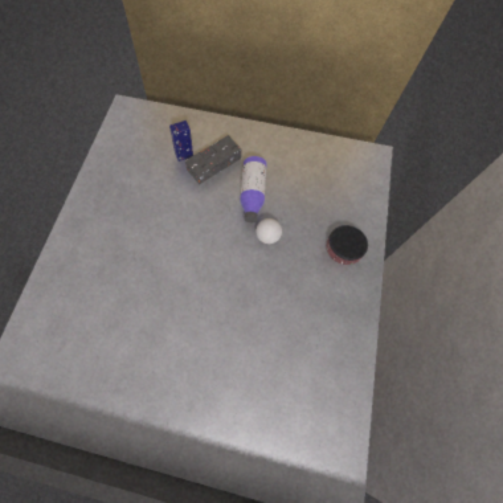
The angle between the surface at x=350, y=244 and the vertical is 90°.
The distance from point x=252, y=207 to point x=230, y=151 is 6 inches.
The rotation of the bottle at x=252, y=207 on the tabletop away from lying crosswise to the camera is 86°.
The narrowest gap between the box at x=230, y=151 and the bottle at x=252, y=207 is 1 inch.
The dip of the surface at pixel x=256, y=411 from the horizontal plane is 0°.
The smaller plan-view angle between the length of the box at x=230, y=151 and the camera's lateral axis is 38°.
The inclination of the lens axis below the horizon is 67°.
